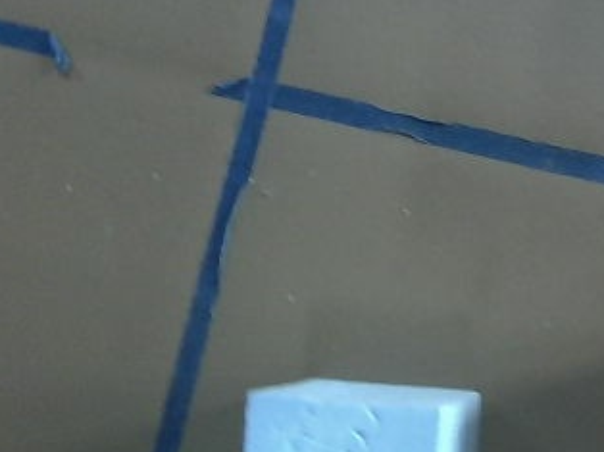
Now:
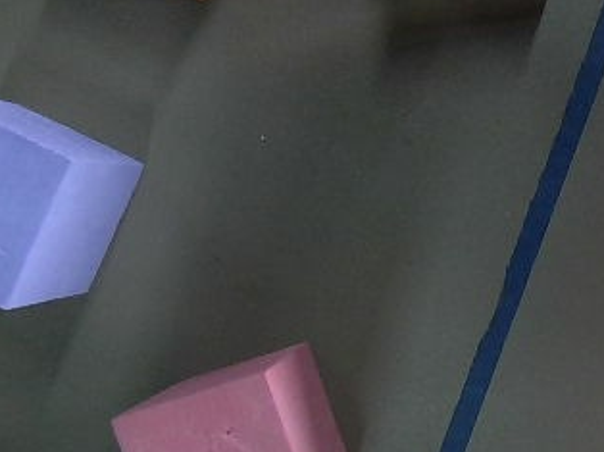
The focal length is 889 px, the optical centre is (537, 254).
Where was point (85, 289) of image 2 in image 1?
out of view
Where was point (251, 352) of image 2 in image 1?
out of view
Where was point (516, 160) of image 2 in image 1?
out of view
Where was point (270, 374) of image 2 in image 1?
out of view
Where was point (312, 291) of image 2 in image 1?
out of view
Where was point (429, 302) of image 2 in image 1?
out of view
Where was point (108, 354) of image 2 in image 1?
out of view
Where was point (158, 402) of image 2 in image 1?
out of view
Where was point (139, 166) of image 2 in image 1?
out of view
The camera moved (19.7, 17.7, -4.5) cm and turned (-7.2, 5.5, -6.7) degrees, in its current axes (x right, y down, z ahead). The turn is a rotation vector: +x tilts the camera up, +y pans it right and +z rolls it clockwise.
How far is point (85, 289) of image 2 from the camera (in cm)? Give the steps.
Match in image 1: out of view, so can't triangulate
Depth by eye ~ 36.9 cm
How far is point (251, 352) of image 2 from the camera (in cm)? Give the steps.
Match in image 1: out of view, so can't triangulate
Depth by eye ~ 37.5 cm
